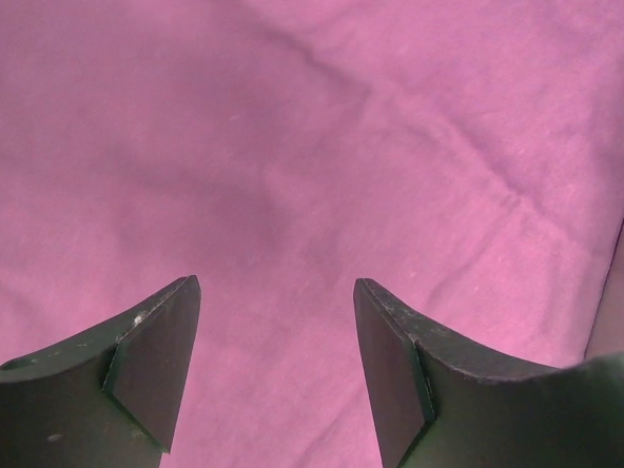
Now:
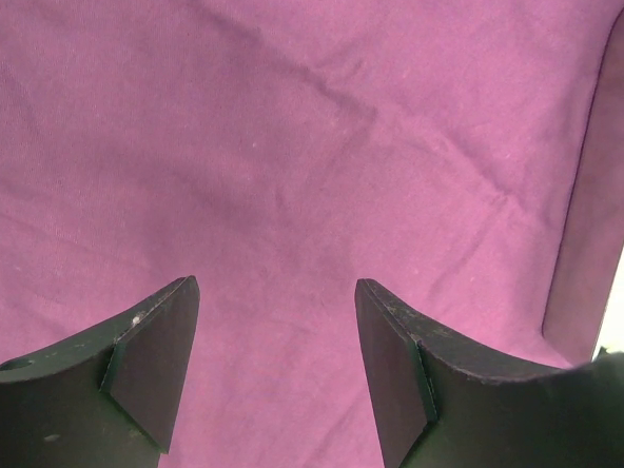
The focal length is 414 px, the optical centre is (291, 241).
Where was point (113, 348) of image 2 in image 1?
on the gripper
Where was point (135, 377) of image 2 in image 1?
on the gripper
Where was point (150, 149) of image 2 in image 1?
[243, 167]
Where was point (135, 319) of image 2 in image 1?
on the gripper
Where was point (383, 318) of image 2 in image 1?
on the gripper
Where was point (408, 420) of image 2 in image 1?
on the gripper
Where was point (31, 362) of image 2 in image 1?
on the gripper
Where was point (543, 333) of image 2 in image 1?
hidden
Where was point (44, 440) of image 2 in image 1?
on the gripper
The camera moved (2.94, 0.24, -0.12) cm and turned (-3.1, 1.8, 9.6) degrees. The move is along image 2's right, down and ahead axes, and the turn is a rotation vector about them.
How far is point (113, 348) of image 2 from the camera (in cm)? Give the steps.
In image 1: it moves with the camera, so can't triangulate
Depth: about 8.4 cm
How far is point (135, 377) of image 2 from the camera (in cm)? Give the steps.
In image 1: it moves with the camera, so can't triangulate
Depth: about 9.3 cm
